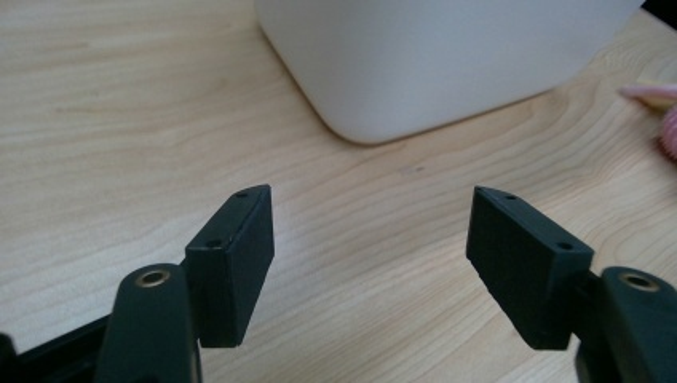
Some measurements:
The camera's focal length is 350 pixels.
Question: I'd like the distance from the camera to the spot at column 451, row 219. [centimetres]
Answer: It's roughly 21.1 cm from the lens.

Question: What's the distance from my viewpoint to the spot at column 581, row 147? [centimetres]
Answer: It's 27.2 cm away.

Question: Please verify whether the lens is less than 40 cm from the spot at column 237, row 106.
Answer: Yes

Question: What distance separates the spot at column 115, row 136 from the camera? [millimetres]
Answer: 196 mm, roughly.

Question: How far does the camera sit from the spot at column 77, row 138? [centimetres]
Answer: Estimated at 19.0 cm.

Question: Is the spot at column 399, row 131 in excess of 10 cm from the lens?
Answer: Yes

